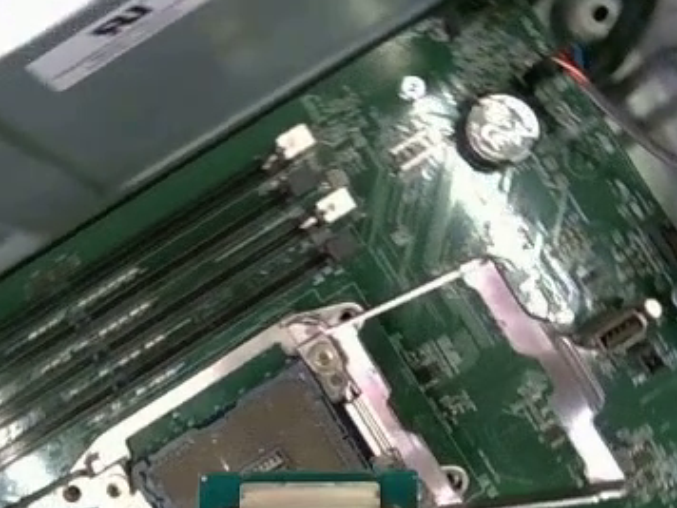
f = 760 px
depth reading for point column 172, row 97: 16.0 cm.
point column 109, row 457 range from camera: 20.9 cm.
farther item, point column 628, row 73 vs point column 75, row 371: Point column 628, row 73.
point column 61, row 343 camera distance: 20.8 cm.
point column 556, row 499 ↔ point column 109, row 457 distance: 12.6 cm.
distance point column 172, row 97 to point column 75, row 371: 9.2 cm.
